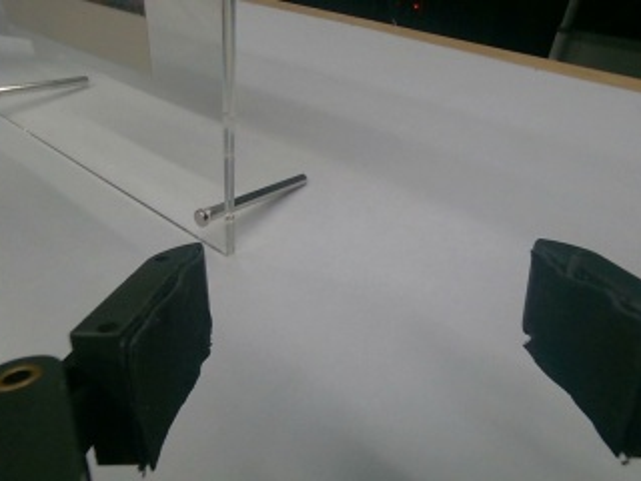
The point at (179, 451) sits 0.130 m from the camera.
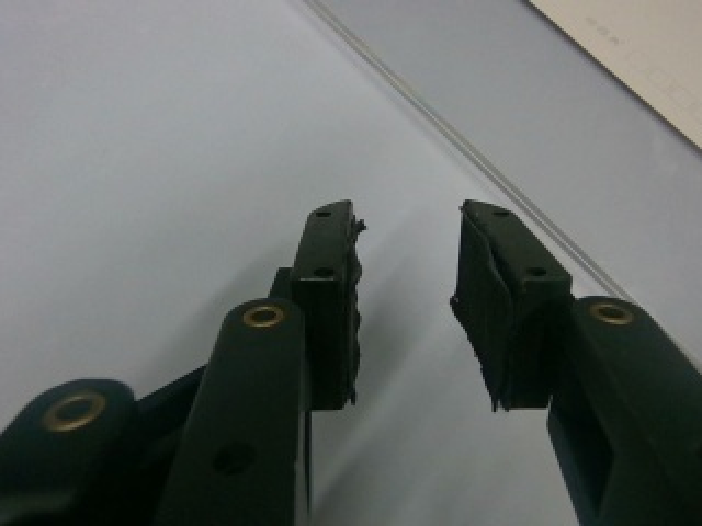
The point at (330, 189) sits 0.138 m from the camera.
